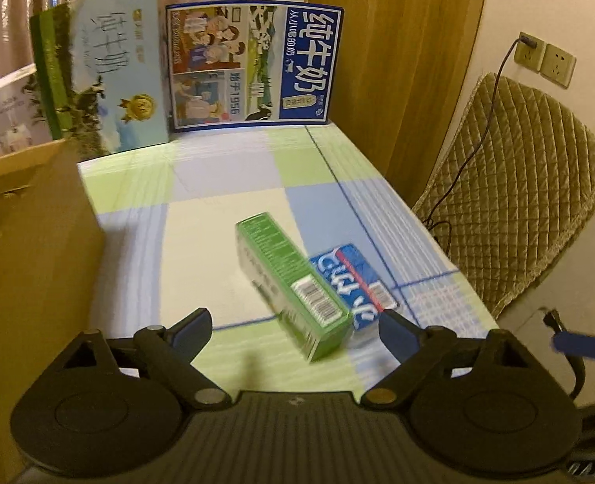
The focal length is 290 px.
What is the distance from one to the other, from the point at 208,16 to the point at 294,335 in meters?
0.441

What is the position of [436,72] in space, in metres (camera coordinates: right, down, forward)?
(0.367, -0.446, 0.614)

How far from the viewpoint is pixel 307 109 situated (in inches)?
19.13

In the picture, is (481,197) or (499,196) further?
(481,197)

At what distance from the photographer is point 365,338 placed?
0.234 m

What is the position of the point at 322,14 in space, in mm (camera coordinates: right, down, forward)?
(40, -360, 363)

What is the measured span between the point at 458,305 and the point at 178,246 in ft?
0.965

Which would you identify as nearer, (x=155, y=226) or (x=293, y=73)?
(x=155, y=226)

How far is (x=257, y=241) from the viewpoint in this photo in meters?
0.221

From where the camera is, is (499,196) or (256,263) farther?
(499,196)

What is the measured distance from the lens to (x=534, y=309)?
1.913 feet

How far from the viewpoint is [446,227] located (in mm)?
750

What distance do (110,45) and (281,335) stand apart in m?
0.427

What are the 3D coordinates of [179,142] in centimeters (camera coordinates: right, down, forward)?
(-19.1, -16.1, 43.1)

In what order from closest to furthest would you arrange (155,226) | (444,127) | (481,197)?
(155,226)
(481,197)
(444,127)

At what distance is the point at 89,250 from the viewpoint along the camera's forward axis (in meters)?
0.232

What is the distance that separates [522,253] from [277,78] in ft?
2.068

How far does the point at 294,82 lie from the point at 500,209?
0.548 meters

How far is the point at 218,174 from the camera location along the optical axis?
14.75 inches

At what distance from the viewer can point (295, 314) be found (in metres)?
0.195

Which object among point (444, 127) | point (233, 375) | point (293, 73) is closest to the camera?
point (233, 375)

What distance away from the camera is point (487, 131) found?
0.575m

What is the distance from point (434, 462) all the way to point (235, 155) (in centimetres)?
42.5
